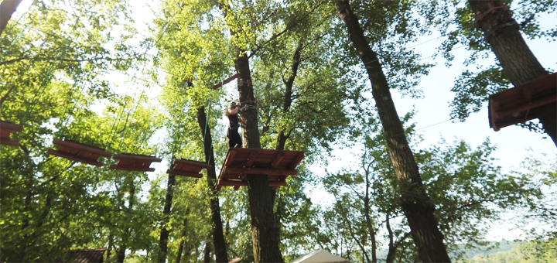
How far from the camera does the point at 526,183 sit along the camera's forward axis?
52.7 feet

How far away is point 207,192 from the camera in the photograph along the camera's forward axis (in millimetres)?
10781

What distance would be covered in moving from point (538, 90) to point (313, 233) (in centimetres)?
1764

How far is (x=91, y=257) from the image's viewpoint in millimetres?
14844

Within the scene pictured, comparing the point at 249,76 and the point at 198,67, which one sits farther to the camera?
the point at 198,67

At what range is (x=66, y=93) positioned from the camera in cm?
1031

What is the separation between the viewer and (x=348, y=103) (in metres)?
10.3

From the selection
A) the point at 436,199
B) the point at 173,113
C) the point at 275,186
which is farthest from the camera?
the point at 173,113

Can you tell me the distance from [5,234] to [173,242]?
1103 centimetres

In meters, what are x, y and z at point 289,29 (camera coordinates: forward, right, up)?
(9.06, 0.36, 3.33)

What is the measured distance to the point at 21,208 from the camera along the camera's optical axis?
8680 millimetres

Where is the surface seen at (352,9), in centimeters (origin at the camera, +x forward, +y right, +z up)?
(845, 223, 368)

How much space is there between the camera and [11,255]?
7.51 metres

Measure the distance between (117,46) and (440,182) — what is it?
1532 centimetres

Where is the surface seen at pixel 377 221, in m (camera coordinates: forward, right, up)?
(19.88, 7.07, -6.41)

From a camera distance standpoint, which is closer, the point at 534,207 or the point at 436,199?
the point at 436,199

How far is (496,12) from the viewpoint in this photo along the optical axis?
507 cm

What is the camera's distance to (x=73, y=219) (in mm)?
9719

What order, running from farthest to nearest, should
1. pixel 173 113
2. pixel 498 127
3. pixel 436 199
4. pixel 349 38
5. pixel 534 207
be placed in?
1. pixel 534 207
2. pixel 173 113
3. pixel 349 38
4. pixel 436 199
5. pixel 498 127

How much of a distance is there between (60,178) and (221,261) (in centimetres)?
666

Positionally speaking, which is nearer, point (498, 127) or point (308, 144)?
point (498, 127)

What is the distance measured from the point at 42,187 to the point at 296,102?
29.6 ft

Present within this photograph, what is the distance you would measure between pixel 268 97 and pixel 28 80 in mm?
7770
